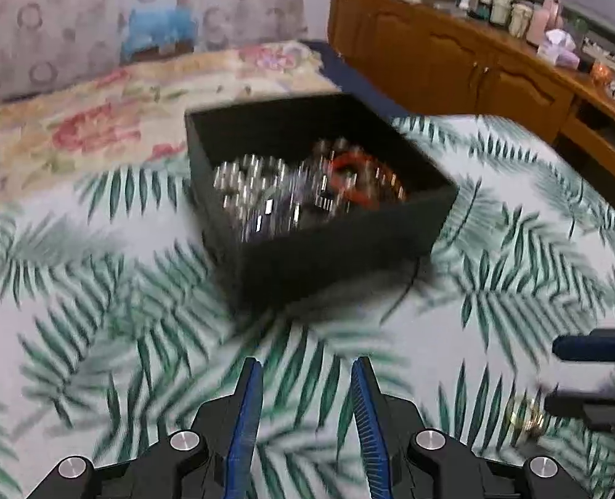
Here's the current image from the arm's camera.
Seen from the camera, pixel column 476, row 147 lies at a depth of 35.3 centimeters.
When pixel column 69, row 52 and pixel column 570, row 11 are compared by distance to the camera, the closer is pixel column 570, row 11.
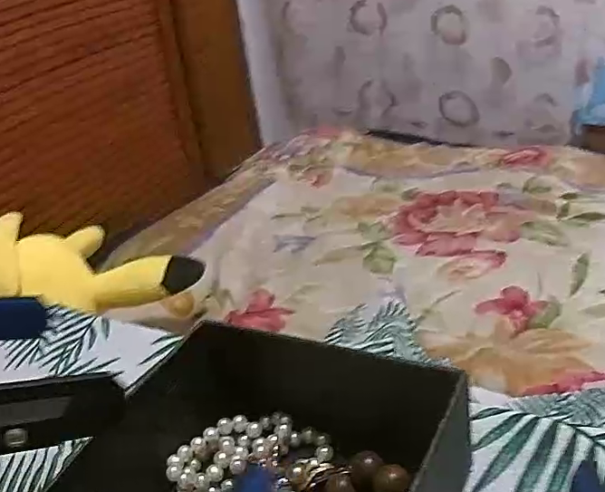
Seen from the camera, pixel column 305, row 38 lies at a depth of 217.3 centimeters.
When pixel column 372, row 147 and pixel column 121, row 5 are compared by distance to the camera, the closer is pixel column 121, row 5.
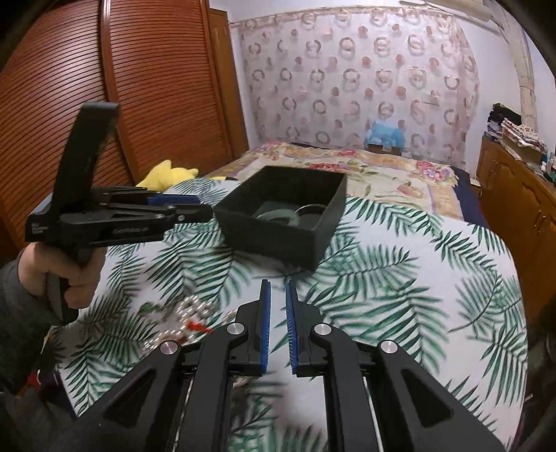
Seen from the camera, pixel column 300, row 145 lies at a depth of 142.5 centimeters.
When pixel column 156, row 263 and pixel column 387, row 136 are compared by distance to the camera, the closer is pixel column 156, row 263.
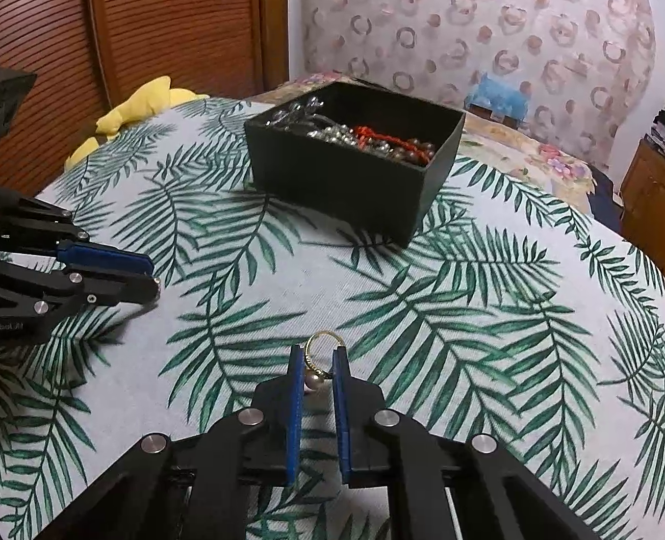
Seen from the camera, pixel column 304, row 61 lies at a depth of 199.0 centimeters.
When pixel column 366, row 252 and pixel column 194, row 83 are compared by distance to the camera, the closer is pixel column 366, row 252.
